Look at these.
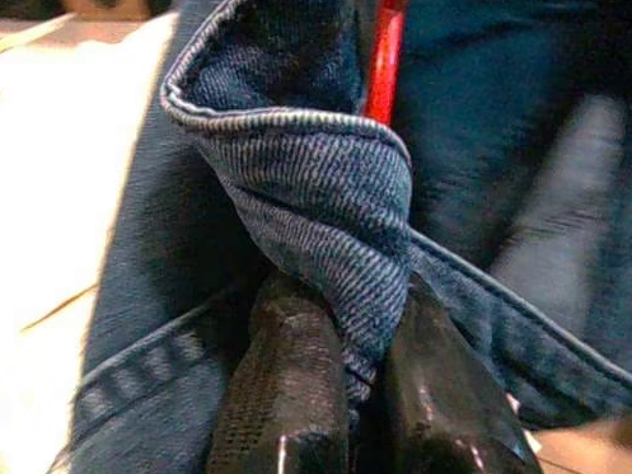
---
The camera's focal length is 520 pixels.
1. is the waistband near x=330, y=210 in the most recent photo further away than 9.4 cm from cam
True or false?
false
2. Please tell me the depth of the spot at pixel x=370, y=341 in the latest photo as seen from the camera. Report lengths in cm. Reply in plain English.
Its depth is about 6.9 cm.
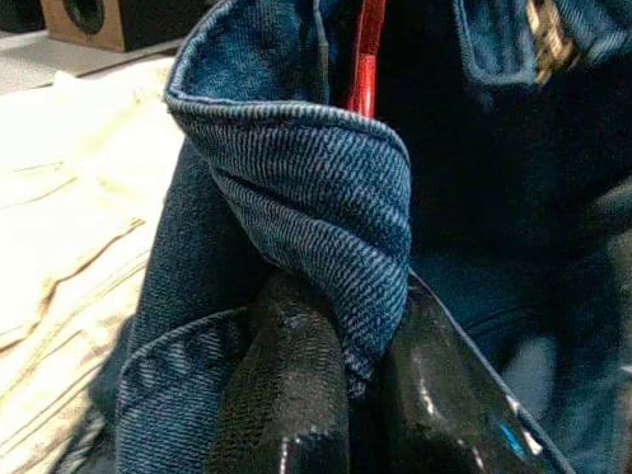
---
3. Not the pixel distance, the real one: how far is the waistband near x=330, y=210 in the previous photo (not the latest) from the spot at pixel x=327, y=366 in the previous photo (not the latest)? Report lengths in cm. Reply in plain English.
approx 2.0 cm
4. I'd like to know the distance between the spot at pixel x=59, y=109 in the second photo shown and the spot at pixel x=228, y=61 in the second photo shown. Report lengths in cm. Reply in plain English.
About 47.6 cm, straight-line.
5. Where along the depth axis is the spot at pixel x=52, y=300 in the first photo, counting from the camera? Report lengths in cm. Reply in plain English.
About 34.9 cm from the camera.
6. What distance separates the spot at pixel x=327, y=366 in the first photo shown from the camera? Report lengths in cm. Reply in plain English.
Approximately 6.2 cm.
